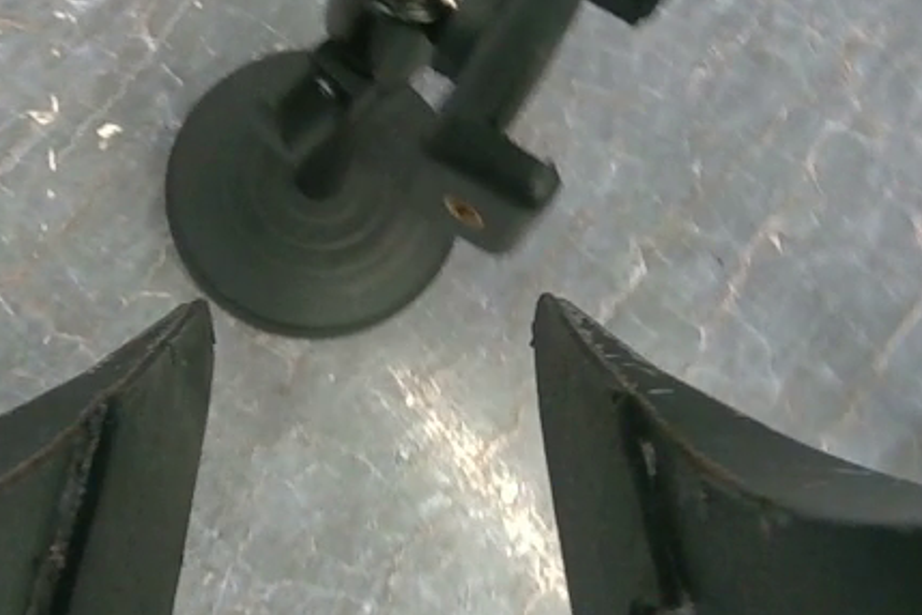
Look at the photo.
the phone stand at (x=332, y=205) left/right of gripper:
Left.
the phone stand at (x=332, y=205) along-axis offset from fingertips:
4.7 in.
